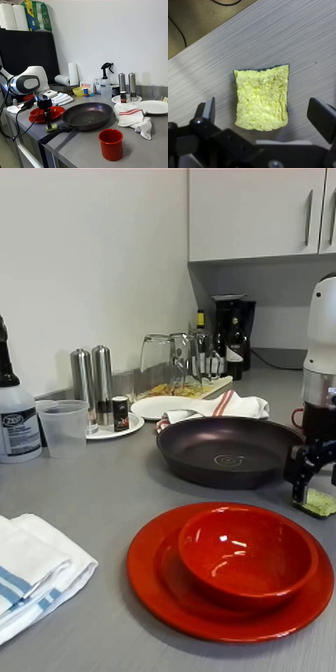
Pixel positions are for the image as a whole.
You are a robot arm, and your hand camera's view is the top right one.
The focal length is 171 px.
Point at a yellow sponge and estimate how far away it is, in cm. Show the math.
Pixel: (262, 93)
Edges: (237, 98), (286, 97)
Size in pixels = √((286 - 237)² + (98 - 97)²) = 49 px
Real size ≈ 4.6 cm
Depth = focal length × real size / size in pixels = 171 × 4.6 / 49 = 16.1 cm
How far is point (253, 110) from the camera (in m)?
0.170
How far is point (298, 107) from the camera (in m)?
0.189
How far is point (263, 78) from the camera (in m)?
0.154
